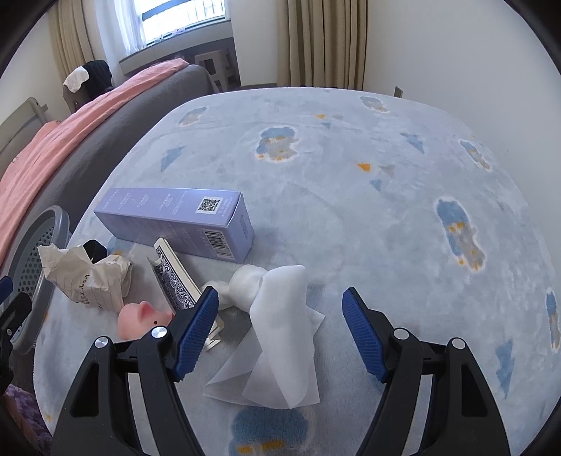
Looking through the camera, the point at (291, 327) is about 3.9 inches away.
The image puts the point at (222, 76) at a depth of 61.0 inches.
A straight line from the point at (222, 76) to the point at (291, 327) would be 85.6 inches long.
